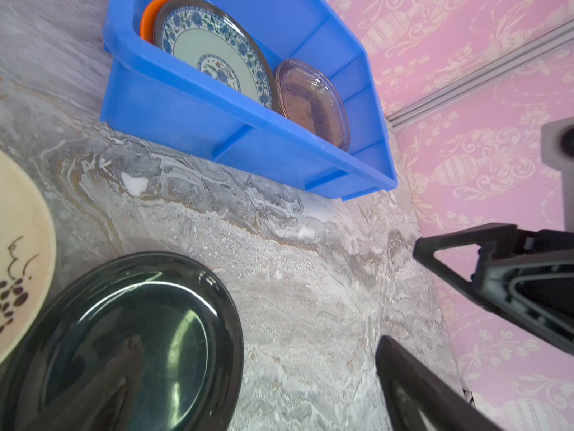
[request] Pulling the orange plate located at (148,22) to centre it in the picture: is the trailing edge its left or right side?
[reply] Left
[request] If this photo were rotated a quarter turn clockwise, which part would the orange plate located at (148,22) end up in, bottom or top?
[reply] Top
